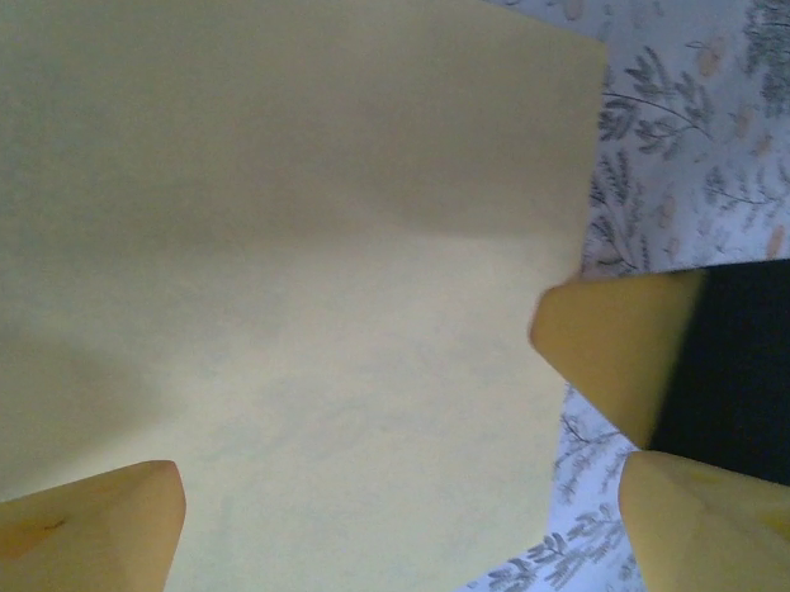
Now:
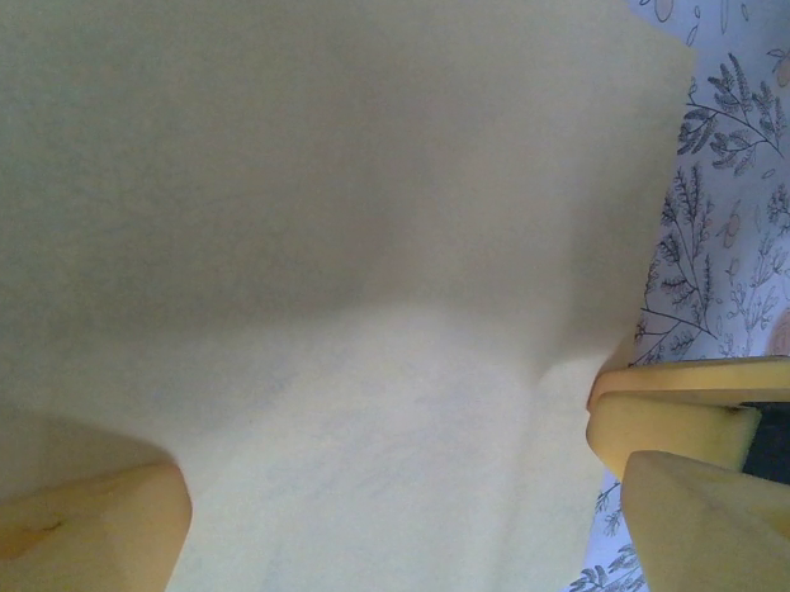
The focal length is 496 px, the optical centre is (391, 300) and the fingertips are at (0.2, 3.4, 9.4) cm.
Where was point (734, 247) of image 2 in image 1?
[671, 227]
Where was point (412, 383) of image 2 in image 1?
[354, 336]
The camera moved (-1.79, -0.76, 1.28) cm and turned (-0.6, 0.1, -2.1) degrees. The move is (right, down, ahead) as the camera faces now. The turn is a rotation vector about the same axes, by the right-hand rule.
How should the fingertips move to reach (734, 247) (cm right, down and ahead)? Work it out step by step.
In image 1: (671, 227)
Lens distortion: small
With the camera's turn undone = (671, 227) rotated by (0.6, -0.1, 2.1) degrees = (673, 232)
Parallax in x = 673 - 734 = -61 px
Pixels from centre = 673 - 391 = 282 px
Depth = (focal length · move right - pixels from centre · move ahead) / parallax = (496 · (-1.79) - 282 · 1.28) / (-61) = (-887.84 - 360.96) / (-61) = -1248.8 / (-61) = 20.5 cm
Right of the camera ≈ 14.4 cm
Down from the camera ≈ -2.2 cm
From the fingertips = (right, down, depth) - fingertips = (14.4, -2.2, 20.5) - (0.2, 3.4, 9.4) = (14.2, -5.6, 11.1) cm
Between the fingers? no
